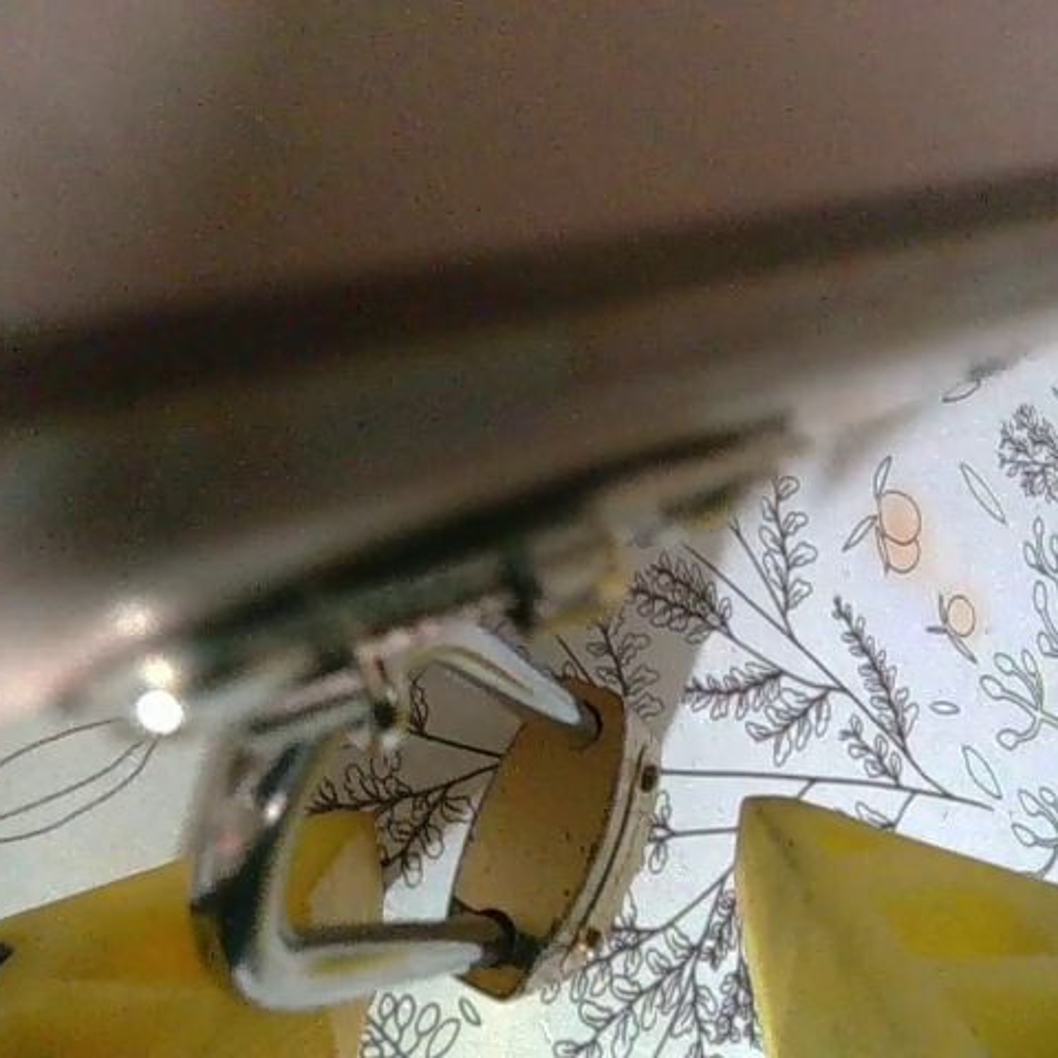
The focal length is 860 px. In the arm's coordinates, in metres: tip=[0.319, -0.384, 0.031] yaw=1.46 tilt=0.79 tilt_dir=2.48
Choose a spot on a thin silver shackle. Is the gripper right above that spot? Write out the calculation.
Thin silver shackle: pixel (340, 968)
Going straight down, the gripper lands at: (557, 844)
Error right in the picture ~ -0.028 m
Error up in the picture ~ -0.005 m
Picture right, in the arm's axes = (cos(yaw), sin(yaw)) = (cos(1.46), sin(1.46)) = (0.111, 0.994)
Picture up, in the arm's axes = (-sin(yaw), cos(yaw)) = (-0.994, 0.111)
Move = error right * picture right + error up * picture up = -0.028 * (0.111, 0.994) + (-0.005) * (-0.994, 0.111) = (0.002, -0.028) m
Target = tip + move = (0.319, -0.384) + (0.002, -0.028) = (0.321, -0.412) m
Distance to move = sqrt(0.002**2 + (-0.028)**2) = 0.028 m
Lined up (within 0.02 m)? 0.028 >= 0.02, so no
